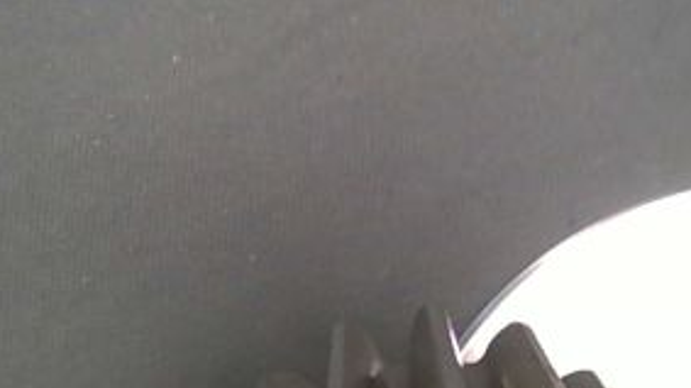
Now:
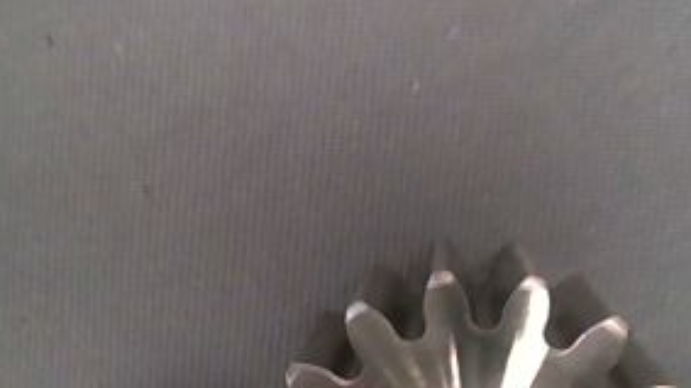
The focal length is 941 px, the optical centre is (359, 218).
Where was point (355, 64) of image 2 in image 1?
[99, 80]
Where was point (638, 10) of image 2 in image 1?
[315, 47]
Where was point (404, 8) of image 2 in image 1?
[138, 38]
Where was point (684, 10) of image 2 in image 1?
[349, 49]
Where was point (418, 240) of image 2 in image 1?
[146, 218]
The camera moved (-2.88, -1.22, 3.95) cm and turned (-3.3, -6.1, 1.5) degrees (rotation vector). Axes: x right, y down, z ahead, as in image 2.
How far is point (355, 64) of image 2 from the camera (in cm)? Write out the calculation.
In image 1: (99, 80)
Lens distortion: small
Without the rotation = (99, 80) rotated by (3.3, 6.1, -1.5) degrees = (198, 33)
Disparity in x = 198 - 355 = -157 px
Pixels from centre = 198 - 359 = -161 px
Depth = (focal length · move right - pixels from centre · move ahead) / disparity = (941 · (-2.88) - (-161) · 3.95) / (-157) = (-2710.08 - (-635.95)) / (-157) = -2074.13 / (-157) = 13.2 cm
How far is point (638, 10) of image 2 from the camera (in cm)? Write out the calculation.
In image 1: (315, 47)
Lens distortion: small
Without the rotation = (315, 47) rotated by (3.3, 6.1, -1.5) degrees = (410, -10)
Disparity in x = 410 - 638 = -228 px
Pixels from centre = 410 - 359 = 51 px
Depth = (focal length · move right - pixels from centre · move ahead) / disparity = (941 · (-2.88) - 51 · 3.95) / (-228) = (-2710.08 - 201.45) / (-228) = -2911.53 / (-228) = 12.8 cm
